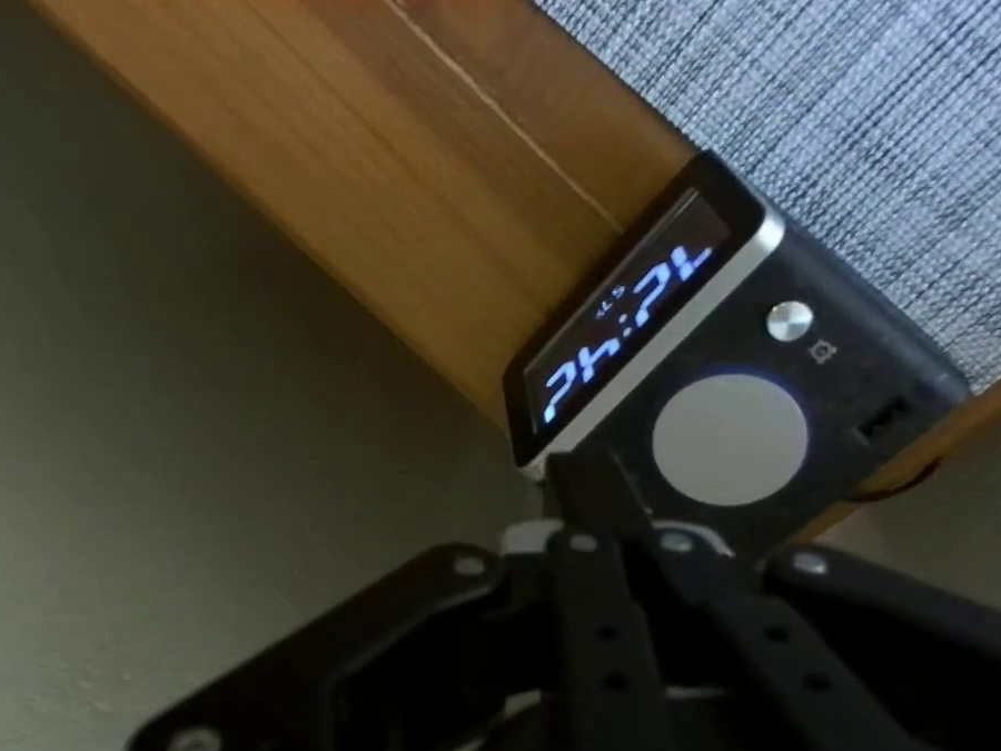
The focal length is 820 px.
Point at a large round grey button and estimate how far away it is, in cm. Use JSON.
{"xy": [727, 432], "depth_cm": 21.5}
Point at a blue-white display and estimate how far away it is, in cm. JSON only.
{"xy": [580, 363], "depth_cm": 24.7}
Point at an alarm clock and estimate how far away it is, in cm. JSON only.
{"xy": [723, 363], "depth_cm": 21.0}
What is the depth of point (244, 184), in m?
0.282
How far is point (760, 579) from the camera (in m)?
0.124
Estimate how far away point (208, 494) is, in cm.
51.1
